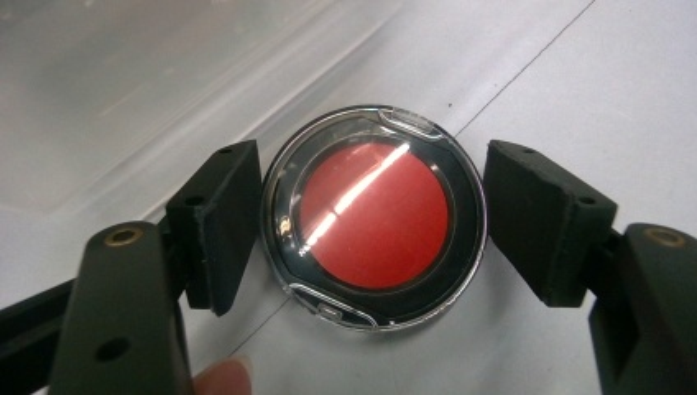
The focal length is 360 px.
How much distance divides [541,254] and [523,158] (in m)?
0.02

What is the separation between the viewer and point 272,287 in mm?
99

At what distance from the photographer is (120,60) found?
0.389ft

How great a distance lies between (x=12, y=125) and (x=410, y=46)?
0.13 m

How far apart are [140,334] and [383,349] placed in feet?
0.21

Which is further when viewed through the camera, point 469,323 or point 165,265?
point 469,323

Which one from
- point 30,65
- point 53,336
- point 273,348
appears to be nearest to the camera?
point 53,336

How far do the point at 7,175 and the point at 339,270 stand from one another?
0.344 ft

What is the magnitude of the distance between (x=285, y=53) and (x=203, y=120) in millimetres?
35

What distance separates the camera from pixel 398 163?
9.3 centimetres

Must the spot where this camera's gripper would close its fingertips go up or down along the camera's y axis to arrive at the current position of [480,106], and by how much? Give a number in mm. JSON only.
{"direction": "up", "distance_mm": 25}

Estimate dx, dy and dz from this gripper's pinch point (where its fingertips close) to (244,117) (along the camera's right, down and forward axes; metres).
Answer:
(-0.038, -0.021, 0.005)

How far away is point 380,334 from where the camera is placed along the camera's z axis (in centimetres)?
9.7

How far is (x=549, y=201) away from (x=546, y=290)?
0.02m

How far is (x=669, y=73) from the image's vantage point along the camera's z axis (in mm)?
121

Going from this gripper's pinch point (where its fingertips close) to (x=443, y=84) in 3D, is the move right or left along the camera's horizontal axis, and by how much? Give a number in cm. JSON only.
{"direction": "right", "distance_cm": 2.6}

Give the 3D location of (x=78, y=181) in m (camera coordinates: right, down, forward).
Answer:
(-0.082, -0.005, 0.107)

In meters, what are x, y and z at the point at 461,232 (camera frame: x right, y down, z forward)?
(0.028, 0.009, 0.090)

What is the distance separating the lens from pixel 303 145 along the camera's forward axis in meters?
0.10

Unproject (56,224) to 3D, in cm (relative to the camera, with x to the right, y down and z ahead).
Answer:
(-8.5, 0.8, 10.3)

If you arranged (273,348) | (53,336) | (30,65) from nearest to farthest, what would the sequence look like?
(53,336) < (273,348) < (30,65)

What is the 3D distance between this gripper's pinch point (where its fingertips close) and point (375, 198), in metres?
0.01

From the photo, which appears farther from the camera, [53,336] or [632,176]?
[632,176]

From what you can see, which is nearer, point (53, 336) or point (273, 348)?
point (53, 336)

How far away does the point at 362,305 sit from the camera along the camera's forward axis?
0.09 meters

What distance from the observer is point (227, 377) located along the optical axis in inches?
3.65

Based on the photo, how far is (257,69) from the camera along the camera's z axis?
0.12 m
